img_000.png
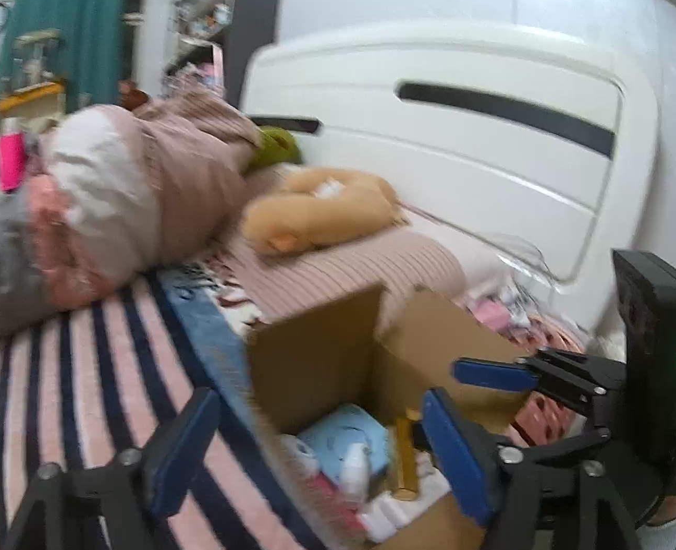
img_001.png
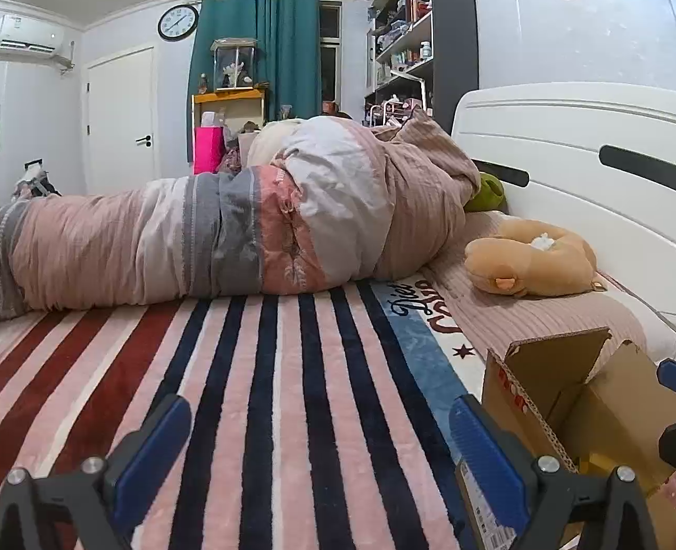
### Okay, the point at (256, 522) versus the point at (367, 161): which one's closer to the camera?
the point at (256, 522)

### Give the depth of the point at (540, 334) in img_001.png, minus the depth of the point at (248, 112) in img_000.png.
-879 mm

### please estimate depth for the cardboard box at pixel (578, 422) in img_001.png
246 mm

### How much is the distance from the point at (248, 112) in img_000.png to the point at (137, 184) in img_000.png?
1011 mm

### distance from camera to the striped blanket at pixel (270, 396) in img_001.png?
390 mm

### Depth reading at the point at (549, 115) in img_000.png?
471 mm

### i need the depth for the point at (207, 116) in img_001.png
2275 mm

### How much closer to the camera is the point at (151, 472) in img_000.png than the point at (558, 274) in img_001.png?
417 mm

